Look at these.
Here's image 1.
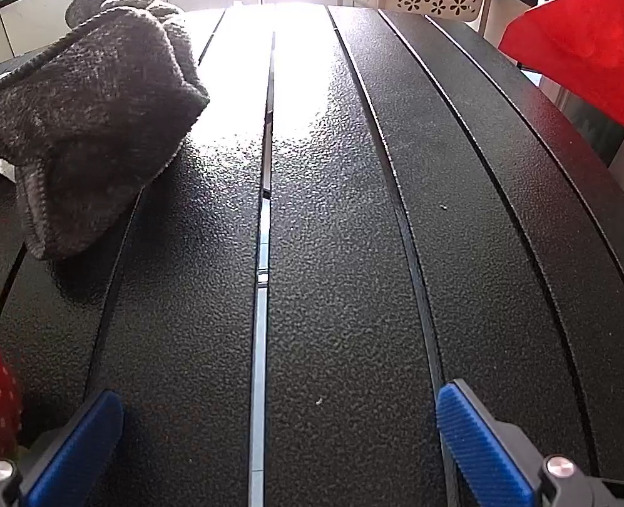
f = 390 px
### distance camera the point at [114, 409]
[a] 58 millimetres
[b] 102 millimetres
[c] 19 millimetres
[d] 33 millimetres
b

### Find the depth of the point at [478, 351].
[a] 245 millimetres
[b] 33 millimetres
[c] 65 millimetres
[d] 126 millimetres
d

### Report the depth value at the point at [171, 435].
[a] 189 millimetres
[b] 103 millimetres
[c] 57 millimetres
b

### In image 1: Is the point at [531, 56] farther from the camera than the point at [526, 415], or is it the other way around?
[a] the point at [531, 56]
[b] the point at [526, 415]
a

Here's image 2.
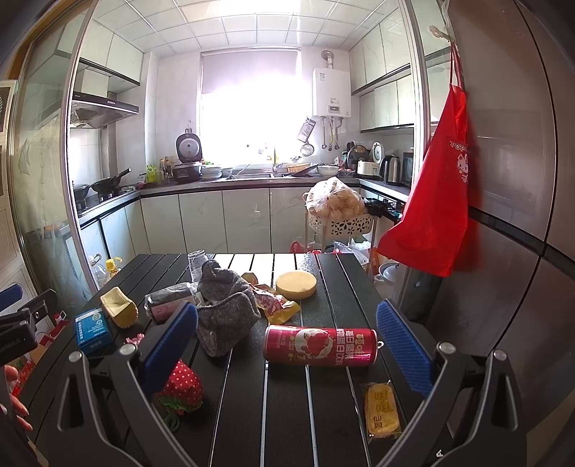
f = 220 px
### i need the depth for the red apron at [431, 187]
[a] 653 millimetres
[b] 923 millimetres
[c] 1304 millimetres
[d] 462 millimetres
a

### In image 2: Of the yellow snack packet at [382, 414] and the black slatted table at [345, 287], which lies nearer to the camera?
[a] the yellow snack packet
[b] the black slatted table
a

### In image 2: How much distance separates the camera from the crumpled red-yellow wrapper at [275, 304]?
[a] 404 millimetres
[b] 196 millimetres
a

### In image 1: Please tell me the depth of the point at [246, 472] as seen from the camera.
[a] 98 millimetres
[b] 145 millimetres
a

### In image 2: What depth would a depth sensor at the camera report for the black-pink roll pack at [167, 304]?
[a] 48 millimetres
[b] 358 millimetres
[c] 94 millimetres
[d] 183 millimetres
b

